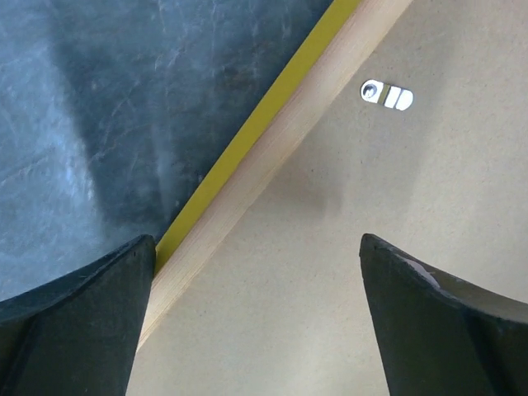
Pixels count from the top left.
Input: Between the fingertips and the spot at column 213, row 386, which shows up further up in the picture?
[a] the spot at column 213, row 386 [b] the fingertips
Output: b
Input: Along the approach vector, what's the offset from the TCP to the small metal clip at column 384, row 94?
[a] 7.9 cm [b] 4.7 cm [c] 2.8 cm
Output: b
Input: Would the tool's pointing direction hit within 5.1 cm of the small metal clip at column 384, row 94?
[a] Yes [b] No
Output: b
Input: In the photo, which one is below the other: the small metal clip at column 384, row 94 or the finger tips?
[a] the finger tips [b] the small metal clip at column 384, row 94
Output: a
